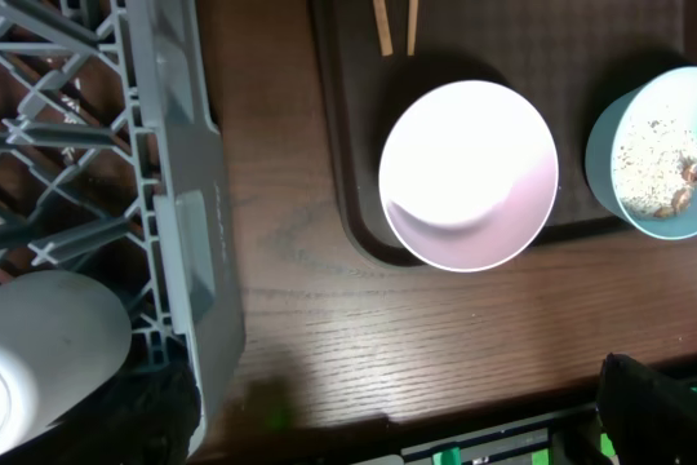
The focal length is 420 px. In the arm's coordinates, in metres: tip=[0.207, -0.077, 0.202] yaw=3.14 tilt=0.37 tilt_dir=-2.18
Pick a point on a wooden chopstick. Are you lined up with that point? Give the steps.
Wooden chopstick: pixel (383, 31)
Going straight down, the gripper lands at: (326, 234)
Gap right in the image ≈ 0.040 m
Gap up in the image ≈ 0.138 m
Image right, in the arm's axes = (cos(yaw), sin(yaw)) = (cos(3.14), sin(3.14)) = (-1.000, 0.002)
Image up, in the arm's axes = (-sin(yaw), cos(yaw)) = (-0.002, -1.000)
Move = gap right × image right + gap up × image up = 0.040 × (-1.000, 0.002) + 0.138 × (-0.002, -1.000) = (-0.040, -0.138) m
Goal = tip + move = (0.207, -0.077) + (-0.040, -0.138) = (0.167, -0.215) m
Distance to move = √((-0.040)² + (-0.138)²) = 0.144 m
Lined up (within 0.02 m)? 0.144 ≥ 0.02, so no
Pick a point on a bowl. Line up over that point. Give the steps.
Bowl: pixel (691, 94)
Going straight down, the gripper lands at: (326, 234)
Gap right in the image ≈ 0.267 m
Gap up in the image ≈ 0.103 m
Image right, in the arm's axes = (cos(yaw), sin(yaw)) = (cos(3.14), sin(3.14)) = (-1.000, 0.002)
Image up, in the arm's axes = (-sin(yaw), cos(yaw)) = (-0.002, -1.000)
Move = gap right × image right + gap up × image up = 0.267 × (-1.000, 0.002) + 0.103 × (-0.002, -1.000) = (-0.267, -0.102) m
Goal = tip + move = (0.207, -0.077) + (-0.267, -0.102) = (-0.060, -0.179) m
Distance to move = √((-0.267)² + (-0.102)²) = 0.286 m
Already lined up (within 0.02 m)? 0.286 ≥ 0.02, so no
